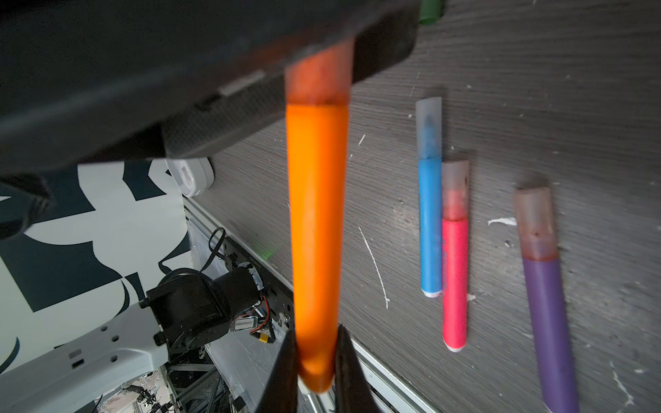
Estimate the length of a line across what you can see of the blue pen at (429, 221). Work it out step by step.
Real size: about 13.1 cm
Opposite edges: (428, 98), (430, 297)
Size in pixels = sqrt((430 - 428)^2 + (297 - 98)^2) = 199 px
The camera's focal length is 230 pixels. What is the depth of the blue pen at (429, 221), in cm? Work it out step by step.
Depth = focal length * real size / size in pixels = 230 * 13.1 / 199 = 15.1 cm
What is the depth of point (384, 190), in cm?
19.4
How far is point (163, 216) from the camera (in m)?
0.555
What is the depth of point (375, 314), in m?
0.236
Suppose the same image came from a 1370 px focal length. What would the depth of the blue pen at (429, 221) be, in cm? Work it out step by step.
Depth = focal length * real size / size in pixels = 1370 * 13.1 / 199 = 90.2 cm
